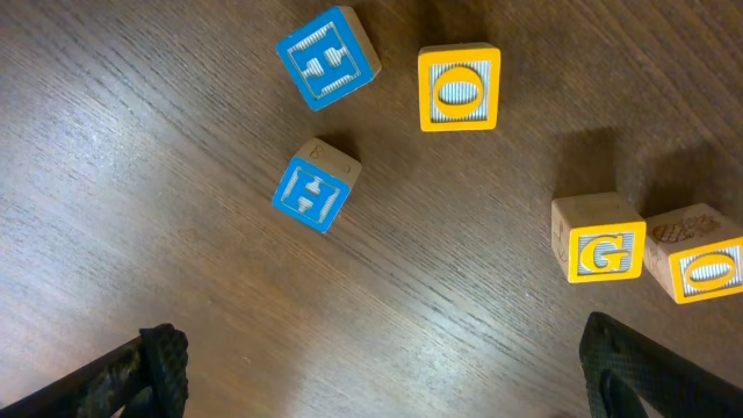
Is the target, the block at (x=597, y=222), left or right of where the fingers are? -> Right
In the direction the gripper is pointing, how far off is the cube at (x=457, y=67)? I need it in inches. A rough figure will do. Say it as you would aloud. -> Three inches
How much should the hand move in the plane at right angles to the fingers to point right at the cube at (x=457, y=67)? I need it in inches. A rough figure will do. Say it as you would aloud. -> One inch to the right, two inches up
